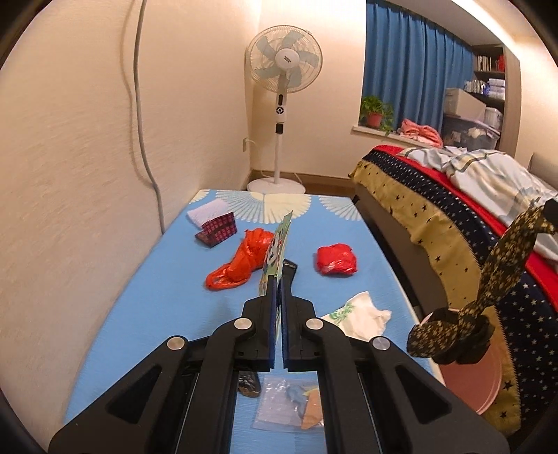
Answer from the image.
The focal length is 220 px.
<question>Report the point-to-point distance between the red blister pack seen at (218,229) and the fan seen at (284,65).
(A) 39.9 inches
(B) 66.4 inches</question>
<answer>A</answer>
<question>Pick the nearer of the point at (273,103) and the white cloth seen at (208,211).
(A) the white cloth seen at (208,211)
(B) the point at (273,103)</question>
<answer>A</answer>
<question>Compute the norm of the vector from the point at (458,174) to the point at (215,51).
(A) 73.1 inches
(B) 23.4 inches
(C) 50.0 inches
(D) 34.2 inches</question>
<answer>D</answer>
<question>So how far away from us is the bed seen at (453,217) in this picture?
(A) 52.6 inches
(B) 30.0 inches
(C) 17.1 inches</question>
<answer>C</answer>
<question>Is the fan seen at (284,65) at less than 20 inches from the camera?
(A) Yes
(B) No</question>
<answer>B</answer>
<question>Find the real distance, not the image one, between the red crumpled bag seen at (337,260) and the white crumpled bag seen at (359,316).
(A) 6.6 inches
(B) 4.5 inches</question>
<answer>B</answer>
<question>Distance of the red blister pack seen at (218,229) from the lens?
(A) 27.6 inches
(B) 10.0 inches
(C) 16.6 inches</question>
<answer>C</answer>
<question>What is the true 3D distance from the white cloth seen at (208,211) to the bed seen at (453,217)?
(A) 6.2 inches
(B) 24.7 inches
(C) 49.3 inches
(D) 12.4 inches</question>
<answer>B</answer>
